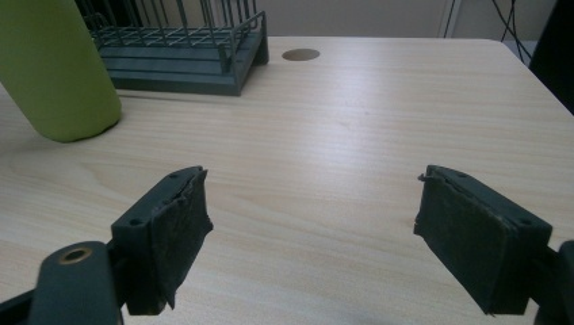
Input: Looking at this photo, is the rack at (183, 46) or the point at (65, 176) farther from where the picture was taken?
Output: rack at (183, 46)
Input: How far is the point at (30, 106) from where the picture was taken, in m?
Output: 0.226
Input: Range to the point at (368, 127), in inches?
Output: 9.4
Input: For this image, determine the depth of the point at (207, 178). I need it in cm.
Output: 20.0
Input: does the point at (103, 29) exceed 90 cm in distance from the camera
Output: no
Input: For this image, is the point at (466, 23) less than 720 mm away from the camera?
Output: no
